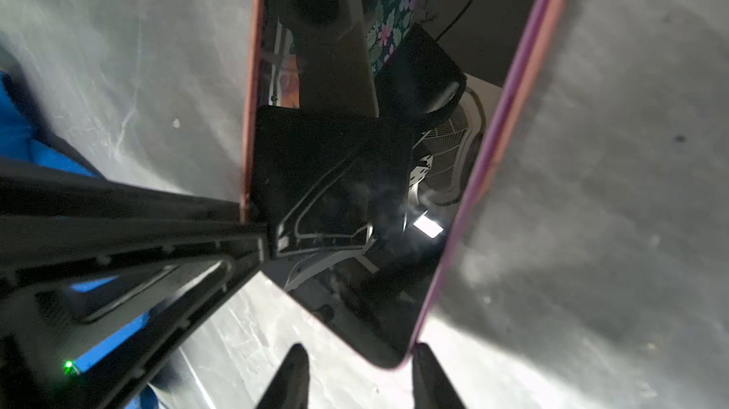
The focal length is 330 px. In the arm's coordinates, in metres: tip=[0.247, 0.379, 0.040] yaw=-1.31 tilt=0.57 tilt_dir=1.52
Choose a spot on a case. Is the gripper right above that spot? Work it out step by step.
Case: pixel (540, 56)
Spot straight below the gripper: (379, 320)
Error right in the picture ≈ 0.035 m
Error up in the picture ≈ 0.078 m
Picture right, in the arm's axes = (cos(yaw), sin(yaw)) = (cos(-1.31), sin(-1.31)) = (0.258, -0.966)
Picture up, in the arm's axes = (-sin(yaw), cos(yaw)) = (0.966, 0.258)
Move = error right * picture right + error up * picture up = 0.035 * (0.258, -0.966) + 0.078 * (0.966, 0.258) = (0.084, -0.014) m
New position = tip + move = (0.247, 0.379) + (0.084, -0.014) = (0.331, 0.365) m
Length of the move = sqrt(0.084^2 + (-0.014)^2) = 0.085 m
Lined up (within 0.02 m)? 0.085 >= 0.02, so no
